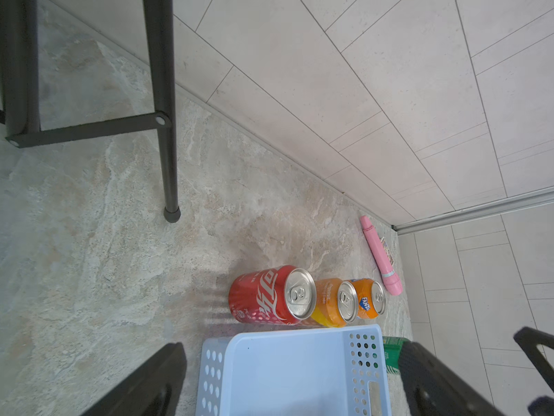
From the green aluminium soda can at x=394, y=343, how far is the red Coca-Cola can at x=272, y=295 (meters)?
That's roughly 0.335 meters.
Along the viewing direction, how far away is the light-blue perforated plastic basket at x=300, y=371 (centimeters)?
Looks like 37.7 centimeters.
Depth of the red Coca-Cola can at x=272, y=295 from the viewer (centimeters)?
Roughly 25.5 centimeters from the viewpoint.
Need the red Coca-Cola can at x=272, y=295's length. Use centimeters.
That's around 11.5 centimeters.
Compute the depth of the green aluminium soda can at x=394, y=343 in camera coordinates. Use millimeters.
It's 456 millimeters away.
